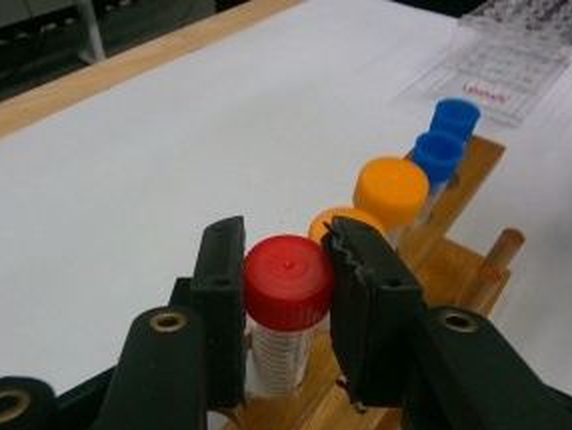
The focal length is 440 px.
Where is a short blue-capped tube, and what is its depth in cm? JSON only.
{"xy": [457, 117], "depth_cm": 16.6}
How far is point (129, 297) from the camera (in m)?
0.255
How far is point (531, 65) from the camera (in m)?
0.353
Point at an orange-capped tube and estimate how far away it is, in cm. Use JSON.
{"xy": [391, 187], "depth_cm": 12.8}
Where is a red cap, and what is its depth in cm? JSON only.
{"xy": [289, 275], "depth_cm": 8.5}
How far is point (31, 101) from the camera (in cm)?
44.9
